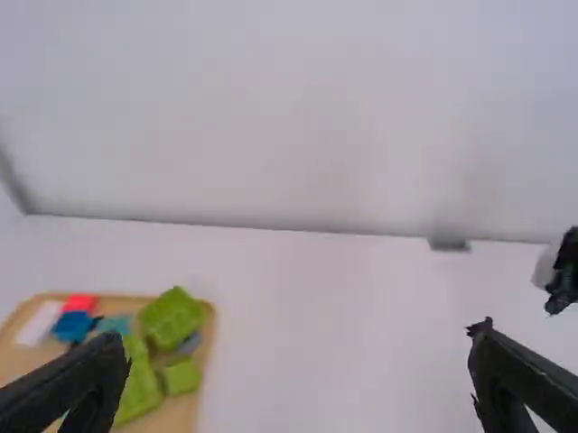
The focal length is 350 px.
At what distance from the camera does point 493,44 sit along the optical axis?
1.428 feet

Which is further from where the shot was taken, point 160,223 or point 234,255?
point 160,223

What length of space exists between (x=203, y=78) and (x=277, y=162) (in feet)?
0.533

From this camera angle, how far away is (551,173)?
54.1 centimetres

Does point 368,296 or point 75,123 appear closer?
point 368,296

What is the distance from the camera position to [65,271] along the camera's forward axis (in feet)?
1.743

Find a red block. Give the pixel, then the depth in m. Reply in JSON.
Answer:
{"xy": [79, 303], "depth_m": 0.459}

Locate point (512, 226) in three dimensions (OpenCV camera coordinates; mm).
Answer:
(375, 12, 609)

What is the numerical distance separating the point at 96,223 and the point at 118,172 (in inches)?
4.08

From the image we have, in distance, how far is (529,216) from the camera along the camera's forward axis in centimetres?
59.4

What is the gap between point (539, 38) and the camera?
0.427 metres

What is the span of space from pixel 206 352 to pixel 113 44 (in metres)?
0.419

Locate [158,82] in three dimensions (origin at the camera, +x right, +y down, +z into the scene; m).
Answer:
(-0.195, -0.194, 0.493)

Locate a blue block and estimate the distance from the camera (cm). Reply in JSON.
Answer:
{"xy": [72, 325], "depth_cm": 42.9}

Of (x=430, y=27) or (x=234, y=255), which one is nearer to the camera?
(x=430, y=27)

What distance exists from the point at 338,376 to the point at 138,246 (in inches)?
14.77

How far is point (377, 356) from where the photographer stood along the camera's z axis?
1.425ft

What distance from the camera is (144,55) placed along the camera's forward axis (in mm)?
471

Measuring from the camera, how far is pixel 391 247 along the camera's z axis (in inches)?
23.12
